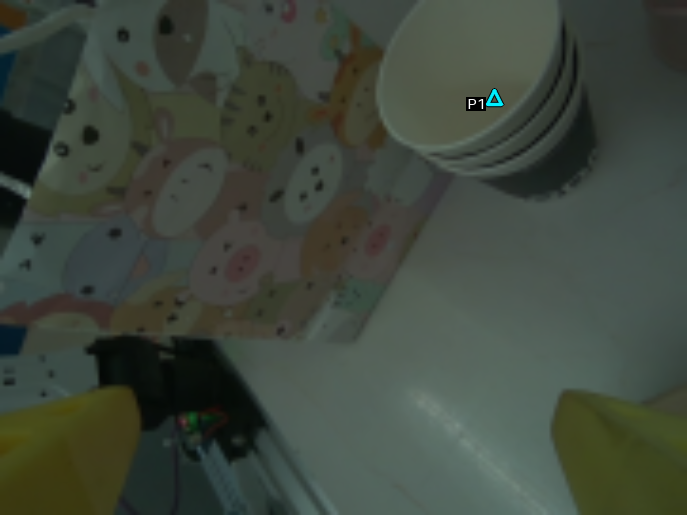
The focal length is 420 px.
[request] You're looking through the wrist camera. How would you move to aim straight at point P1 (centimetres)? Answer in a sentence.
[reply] Jog 8.6 cm right and 4.6 cm up.
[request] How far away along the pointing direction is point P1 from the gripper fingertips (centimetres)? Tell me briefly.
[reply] Point P1: 19.3 cm.
